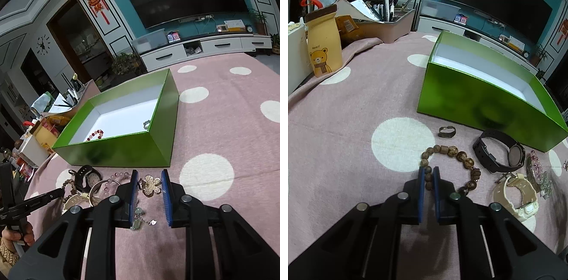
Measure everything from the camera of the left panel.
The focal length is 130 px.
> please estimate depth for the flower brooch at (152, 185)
About 0.123 metres
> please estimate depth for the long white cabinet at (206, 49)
About 1.256 metres
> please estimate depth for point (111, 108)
About 0.400 metres
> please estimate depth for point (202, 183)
About 0.145 metres
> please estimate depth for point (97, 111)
About 0.425 metres
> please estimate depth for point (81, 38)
About 2.877 metres
